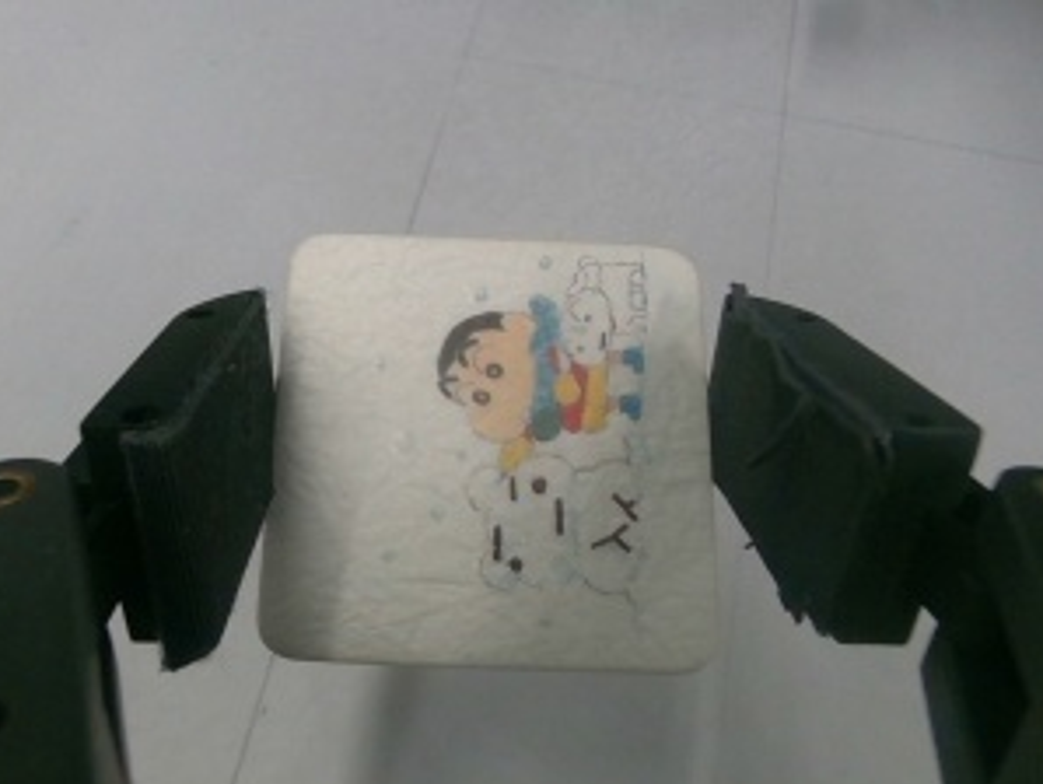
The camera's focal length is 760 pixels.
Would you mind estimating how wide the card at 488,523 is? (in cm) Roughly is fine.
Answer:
Approximately 5 centimeters.
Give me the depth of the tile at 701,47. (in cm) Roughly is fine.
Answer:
Approximately 22 centimeters.
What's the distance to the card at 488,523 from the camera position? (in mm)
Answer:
Approximately 87 millimeters.
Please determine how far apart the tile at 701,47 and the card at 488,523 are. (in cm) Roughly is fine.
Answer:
Approximately 20 centimeters.
